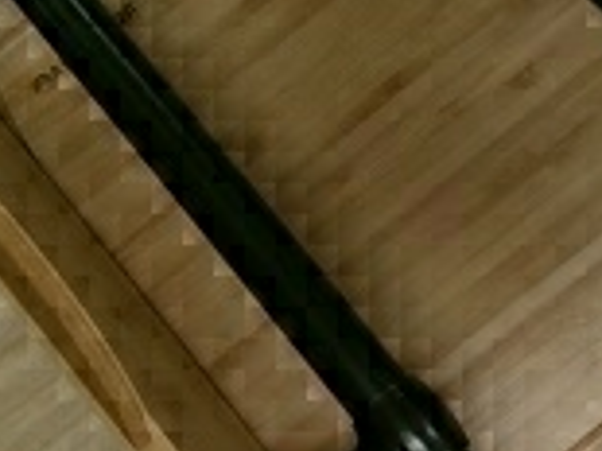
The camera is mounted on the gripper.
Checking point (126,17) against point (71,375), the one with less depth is point (71,375).
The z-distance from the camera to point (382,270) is 0.446 m.
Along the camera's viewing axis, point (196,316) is 0.453 m out.
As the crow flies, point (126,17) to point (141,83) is 0.094 m.
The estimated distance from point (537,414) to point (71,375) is 0.170 m.
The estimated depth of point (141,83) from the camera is 0.391 m.
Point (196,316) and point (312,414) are 0.057 m apart.
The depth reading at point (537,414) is 0.427 m.
